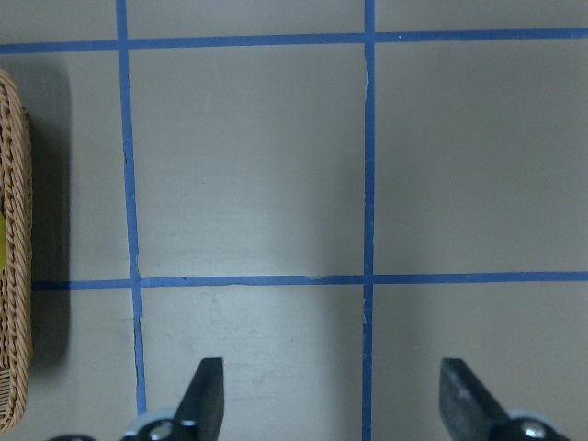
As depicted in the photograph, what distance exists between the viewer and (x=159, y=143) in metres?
0.426

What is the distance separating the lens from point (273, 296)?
44.0 cm

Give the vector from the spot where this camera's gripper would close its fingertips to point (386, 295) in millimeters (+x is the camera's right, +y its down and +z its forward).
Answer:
(80, 18, 278)

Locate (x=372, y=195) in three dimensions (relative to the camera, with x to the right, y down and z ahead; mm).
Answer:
(76, -27, 428)

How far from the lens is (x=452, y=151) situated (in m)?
0.422

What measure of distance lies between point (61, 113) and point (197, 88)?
13.9 cm

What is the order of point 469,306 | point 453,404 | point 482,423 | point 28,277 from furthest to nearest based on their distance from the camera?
point 469,306, point 28,277, point 453,404, point 482,423

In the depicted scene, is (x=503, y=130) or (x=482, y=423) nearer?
(x=482, y=423)

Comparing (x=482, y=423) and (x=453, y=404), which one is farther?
(x=453, y=404)

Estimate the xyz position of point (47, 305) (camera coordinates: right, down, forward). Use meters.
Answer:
(-0.261, 0.087, 0.445)

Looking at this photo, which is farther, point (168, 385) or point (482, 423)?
point (168, 385)

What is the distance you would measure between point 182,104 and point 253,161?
8.9 cm

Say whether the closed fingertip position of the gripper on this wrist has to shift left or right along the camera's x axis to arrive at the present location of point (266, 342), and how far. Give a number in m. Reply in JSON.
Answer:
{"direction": "left", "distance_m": 0.043}

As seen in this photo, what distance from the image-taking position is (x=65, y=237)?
1.437 ft

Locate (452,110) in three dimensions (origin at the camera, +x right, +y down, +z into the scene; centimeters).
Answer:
(15.3, -10.9, 41.8)

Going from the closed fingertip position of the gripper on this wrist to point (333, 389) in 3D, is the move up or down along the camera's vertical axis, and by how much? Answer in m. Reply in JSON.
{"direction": "down", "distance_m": 0.118}

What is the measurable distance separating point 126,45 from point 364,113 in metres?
0.242

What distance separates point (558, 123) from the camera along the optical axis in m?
0.417

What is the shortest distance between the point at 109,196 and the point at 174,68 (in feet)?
0.470

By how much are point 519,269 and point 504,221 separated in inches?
2.04

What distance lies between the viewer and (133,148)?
42.7cm

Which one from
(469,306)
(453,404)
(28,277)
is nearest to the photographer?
(453,404)

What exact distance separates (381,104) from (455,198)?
0.120 meters

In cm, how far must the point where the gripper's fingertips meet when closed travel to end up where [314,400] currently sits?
31.9

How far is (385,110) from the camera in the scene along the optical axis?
0.419 meters

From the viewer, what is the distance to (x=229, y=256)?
437 millimetres

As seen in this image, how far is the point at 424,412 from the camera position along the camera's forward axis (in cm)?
45.0
